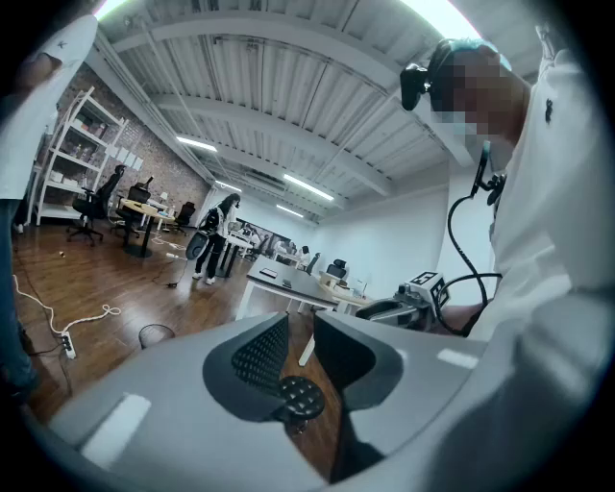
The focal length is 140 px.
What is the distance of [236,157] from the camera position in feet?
10.765

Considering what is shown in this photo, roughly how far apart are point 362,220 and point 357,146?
4.993 feet

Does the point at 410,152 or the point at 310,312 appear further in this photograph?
the point at 310,312

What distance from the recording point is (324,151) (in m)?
2.058

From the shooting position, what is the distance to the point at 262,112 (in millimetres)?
1837

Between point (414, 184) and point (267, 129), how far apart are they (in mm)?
2460

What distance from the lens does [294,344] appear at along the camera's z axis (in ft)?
4.612

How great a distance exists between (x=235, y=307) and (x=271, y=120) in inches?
111.23

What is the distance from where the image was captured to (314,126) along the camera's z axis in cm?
189.7

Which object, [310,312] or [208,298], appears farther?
[310,312]

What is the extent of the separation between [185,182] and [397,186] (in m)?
6.457

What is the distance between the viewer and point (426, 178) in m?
1.680

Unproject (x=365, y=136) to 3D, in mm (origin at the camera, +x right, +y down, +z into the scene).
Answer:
(883, -1565, 1744)

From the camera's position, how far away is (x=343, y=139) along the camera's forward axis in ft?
6.433

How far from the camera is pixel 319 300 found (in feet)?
3.667

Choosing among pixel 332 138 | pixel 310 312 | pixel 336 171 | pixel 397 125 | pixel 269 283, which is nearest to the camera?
pixel 269 283

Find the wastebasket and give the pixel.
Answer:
[157, 334]

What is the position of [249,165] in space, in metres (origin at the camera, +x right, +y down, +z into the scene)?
(-1.441, -2.038, 3.371)
